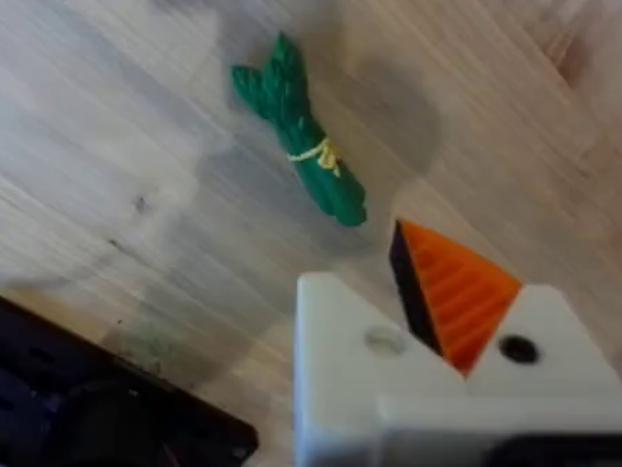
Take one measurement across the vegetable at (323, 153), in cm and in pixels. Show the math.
True size ~ 9.7 cm
Endpoints: (262, 63), (366, 216)
Size in pixels = sqrt((366 - 262)**2 + (216 - 63)**2) = 185 px
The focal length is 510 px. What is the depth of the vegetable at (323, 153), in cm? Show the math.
Distance = focal length * true size / size in pixels = 510 * 9.7 / 185 = 26.7 cm
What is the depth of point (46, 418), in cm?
30.4
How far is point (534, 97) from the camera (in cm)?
28.8
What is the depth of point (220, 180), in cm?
27.6
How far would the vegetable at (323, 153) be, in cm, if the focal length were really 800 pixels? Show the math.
Distance = focal length * true size / size in pixels = 800 * 9.7 / 185 = 41.9 cm
